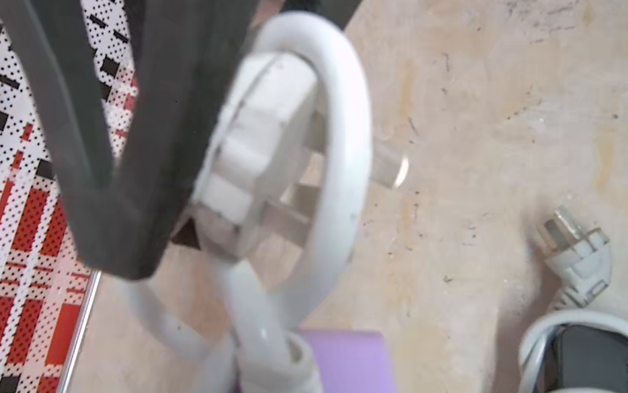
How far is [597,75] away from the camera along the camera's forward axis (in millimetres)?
308

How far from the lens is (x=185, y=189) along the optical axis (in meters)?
0.069

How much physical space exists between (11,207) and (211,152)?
0.525 meters

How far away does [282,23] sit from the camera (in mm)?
69

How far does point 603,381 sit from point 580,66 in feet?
0.628

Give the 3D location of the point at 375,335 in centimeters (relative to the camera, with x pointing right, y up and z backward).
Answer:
(1.2, -2.6, -9.2)

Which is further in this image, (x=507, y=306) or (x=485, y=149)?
(x=485, y=149)

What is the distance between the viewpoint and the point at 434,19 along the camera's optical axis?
1.246 feet

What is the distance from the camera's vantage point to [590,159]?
0.298 metres

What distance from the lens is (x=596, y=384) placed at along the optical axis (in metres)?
0.231

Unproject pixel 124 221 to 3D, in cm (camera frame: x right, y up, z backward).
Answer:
(-3.1, -0.4, -7.1)

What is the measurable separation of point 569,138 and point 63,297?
0.555 m

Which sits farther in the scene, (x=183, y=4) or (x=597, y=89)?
(x=597, y=89)

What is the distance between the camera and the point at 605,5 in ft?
1.035

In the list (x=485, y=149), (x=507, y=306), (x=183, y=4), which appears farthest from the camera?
(x=485, y=149)

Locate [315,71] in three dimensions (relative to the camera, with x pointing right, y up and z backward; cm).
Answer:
(0.0, 1.8, -6.9)

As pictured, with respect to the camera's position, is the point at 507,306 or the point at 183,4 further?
the point at 507,306

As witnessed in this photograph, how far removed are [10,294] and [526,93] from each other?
544 millimetres

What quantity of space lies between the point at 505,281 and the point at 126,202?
286mm

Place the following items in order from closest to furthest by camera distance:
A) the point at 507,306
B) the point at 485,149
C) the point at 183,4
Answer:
the point at 183,4, the point at 507,306, the point at 485,149

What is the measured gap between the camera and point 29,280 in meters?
0.510

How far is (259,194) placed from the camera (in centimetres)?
6.8
